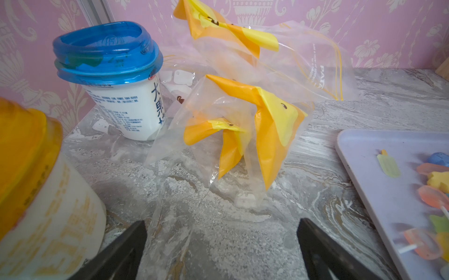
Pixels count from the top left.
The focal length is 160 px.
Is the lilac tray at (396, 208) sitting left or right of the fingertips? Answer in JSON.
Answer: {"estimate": "right"}
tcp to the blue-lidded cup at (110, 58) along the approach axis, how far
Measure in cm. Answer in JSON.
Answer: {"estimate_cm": 9.3}
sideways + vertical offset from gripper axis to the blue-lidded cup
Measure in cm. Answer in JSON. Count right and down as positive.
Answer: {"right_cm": -10.0, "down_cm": -8.4}
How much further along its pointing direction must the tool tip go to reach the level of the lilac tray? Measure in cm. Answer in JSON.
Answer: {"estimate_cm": 4.7}
